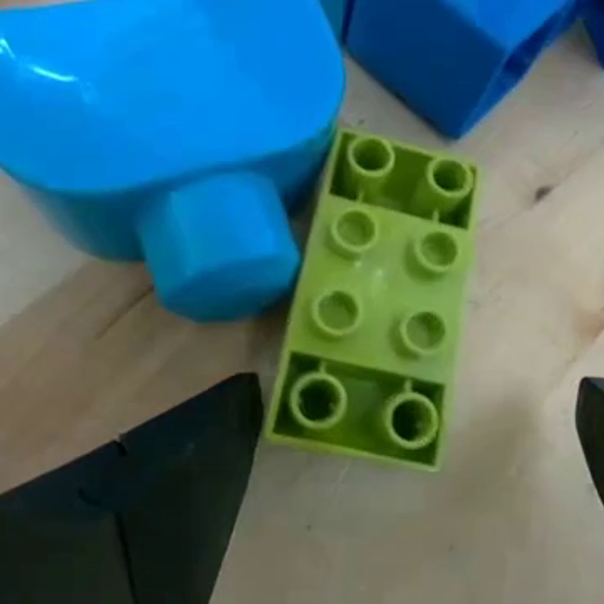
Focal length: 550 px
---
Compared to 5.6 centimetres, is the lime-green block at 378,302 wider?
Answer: no
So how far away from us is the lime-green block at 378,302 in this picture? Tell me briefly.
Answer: The z-distance from the camera to the lime-green block at 378,302 is 10.1 centimetres.
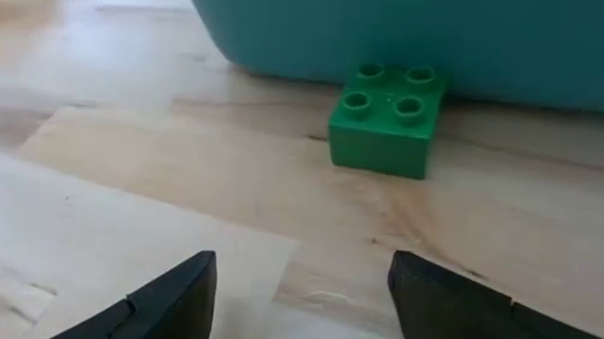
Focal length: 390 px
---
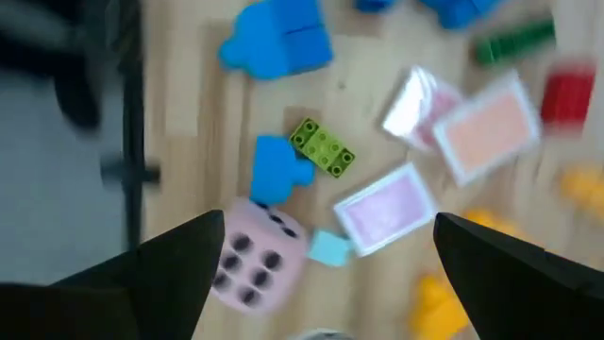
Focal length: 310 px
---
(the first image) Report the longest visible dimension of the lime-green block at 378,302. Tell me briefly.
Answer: Taking its longest dimension, the lime-green block at 378,302 measures about 6.1 centimetres.
